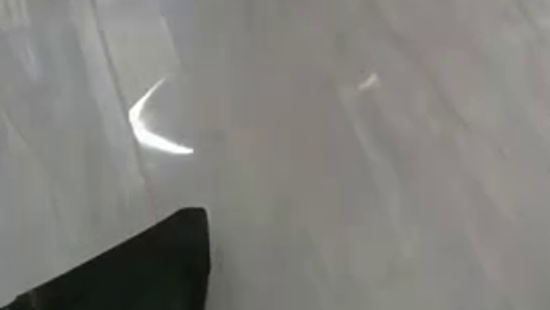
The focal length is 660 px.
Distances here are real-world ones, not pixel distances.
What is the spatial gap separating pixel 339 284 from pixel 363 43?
5.4 centimetres

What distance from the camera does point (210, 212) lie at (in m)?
0.122

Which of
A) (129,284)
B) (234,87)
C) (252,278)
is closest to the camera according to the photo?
(129,284)

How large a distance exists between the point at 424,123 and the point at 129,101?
5.9 cm

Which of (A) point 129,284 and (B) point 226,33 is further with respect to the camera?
(B) point 226,33

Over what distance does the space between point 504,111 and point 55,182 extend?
0.087 meters

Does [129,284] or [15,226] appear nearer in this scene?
[129,284]

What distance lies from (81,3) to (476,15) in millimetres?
89

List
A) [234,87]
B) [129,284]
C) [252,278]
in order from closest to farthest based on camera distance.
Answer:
[129,284] → [252,278] → [234,87]

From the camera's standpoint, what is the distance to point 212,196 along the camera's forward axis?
0.123 m

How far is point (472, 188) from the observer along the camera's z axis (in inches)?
4.60

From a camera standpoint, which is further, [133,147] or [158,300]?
[133,147]

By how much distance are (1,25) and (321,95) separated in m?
0.074

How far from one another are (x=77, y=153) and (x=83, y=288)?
0.056m

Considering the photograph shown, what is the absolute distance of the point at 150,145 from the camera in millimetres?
131

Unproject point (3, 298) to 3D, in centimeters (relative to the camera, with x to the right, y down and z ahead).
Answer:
(-4.4, 2.4, 11.8)

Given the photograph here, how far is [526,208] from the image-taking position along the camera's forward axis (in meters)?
0.113

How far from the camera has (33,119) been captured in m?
0.138

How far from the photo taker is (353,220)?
0.117 meters

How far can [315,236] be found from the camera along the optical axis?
116 millimetres

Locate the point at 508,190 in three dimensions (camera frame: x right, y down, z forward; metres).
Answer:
(0.043, 0.007, 0.115)

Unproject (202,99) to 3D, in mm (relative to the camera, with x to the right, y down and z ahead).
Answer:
(-14, -11, 135)

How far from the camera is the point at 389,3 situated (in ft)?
0.473
